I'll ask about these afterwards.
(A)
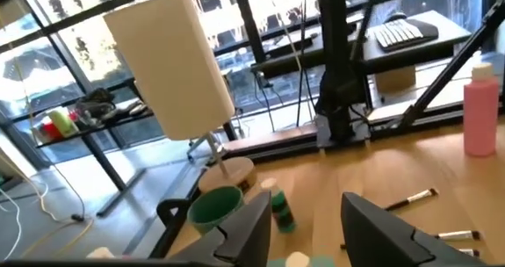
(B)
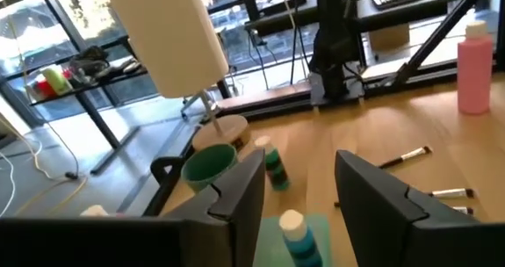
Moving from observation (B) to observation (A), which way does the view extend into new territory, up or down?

up

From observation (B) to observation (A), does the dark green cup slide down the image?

yes

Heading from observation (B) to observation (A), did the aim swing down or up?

up

